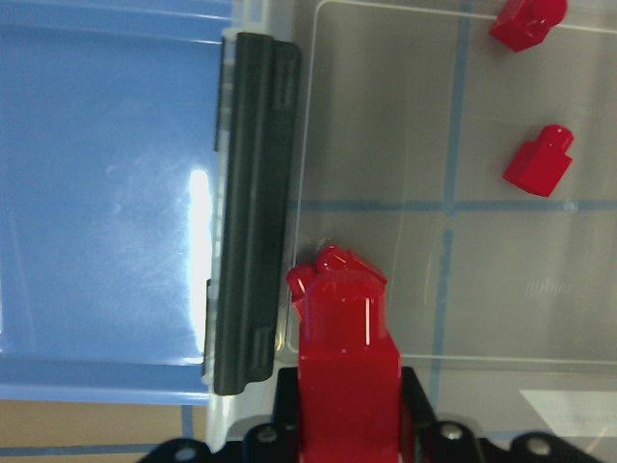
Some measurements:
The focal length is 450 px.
(1) Find a black clip bar. Give the pixel, then the depth in cm.
Solution: 253,261, 22.3 cm
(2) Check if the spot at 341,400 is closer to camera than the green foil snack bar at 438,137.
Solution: No green foil snack bar in view, so I can't say.
(3) Camera-to-red block at 346,358 range? [cm] Reply in plain English.
Solution: Around 13.5 cm.
